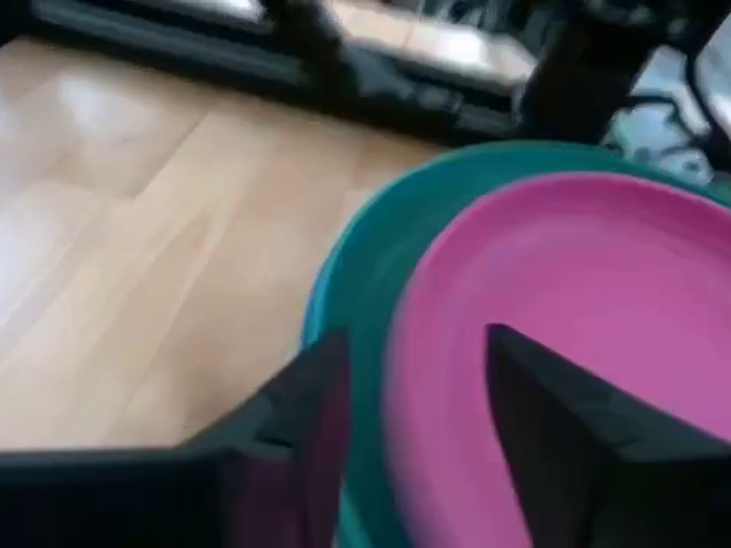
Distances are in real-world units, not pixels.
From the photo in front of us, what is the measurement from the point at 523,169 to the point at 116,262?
175mm

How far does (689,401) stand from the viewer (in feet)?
0.589

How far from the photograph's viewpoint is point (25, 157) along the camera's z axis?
0.756ft

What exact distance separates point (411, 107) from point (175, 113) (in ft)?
0.419

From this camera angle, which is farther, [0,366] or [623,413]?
[0,366]

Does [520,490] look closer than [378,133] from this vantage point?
Yes

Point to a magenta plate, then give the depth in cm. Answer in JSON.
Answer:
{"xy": [611, 305], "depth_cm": 20.0}

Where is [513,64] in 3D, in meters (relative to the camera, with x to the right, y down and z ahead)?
(0.098, -0.138, 0.326)

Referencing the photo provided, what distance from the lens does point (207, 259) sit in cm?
20.7

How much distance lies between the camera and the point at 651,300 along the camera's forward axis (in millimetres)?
205

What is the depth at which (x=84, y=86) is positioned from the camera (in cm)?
27.4

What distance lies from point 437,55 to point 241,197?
0.174 m

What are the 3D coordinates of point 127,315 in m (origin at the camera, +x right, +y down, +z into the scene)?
(-0.088, 0.015, 0.184)

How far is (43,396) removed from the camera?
6.29 inches

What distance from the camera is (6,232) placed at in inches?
7.91

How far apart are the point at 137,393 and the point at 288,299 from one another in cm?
6.4

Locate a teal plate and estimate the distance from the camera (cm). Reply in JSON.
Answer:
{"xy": [383, 261], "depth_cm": 18.0}

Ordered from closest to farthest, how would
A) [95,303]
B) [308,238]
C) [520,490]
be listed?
1. [520,490]
2. [95,303]
3. [308,238]

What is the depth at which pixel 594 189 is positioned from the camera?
211mm
